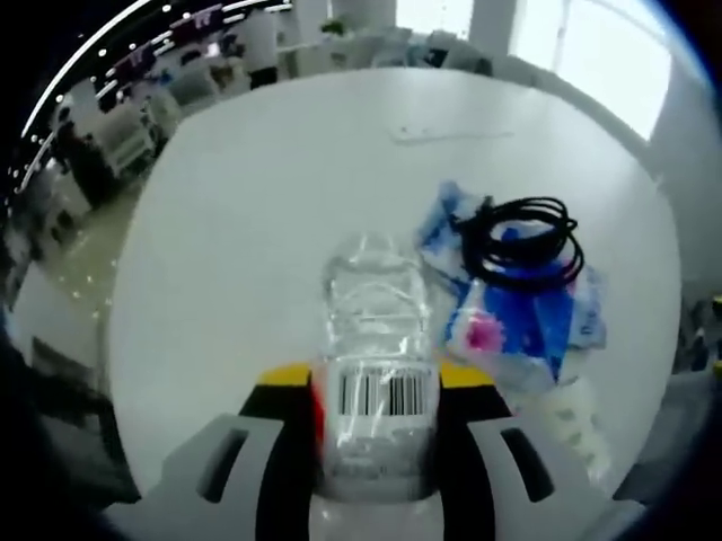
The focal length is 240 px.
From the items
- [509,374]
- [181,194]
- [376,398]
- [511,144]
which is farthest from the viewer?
[511,144]

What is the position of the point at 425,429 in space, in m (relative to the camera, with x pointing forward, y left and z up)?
(0.065, -0.019, -0.056)

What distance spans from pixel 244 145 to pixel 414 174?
285 millimetres

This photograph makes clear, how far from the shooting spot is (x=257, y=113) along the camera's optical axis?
41.5cm

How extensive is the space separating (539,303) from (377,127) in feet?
1.133

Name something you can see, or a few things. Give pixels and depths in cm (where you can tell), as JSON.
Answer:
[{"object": "coiled black cable", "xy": [521, 239]}, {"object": "clear plastic bottle", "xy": [376, 348]}, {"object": "white paper cup", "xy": [581, 424]}, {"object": "blue packet", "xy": [530, 320], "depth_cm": 14.3}, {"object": "white counter", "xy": [247, 214], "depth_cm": 23.7}]

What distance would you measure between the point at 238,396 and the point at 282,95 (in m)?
0.658

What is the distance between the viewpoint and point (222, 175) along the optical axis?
0.925ft

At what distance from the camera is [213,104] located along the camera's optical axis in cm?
129.5

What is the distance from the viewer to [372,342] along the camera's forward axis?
0.085m

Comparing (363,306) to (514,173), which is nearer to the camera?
(363,306)

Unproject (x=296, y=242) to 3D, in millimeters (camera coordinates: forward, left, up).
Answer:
(216, 70, 21)

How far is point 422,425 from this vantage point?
0.217ft

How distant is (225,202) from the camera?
249 mm

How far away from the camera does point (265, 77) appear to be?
5.414ft

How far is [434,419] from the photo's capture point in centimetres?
6.9

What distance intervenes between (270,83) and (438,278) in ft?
8.658

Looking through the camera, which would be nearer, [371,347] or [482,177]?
[371,347]
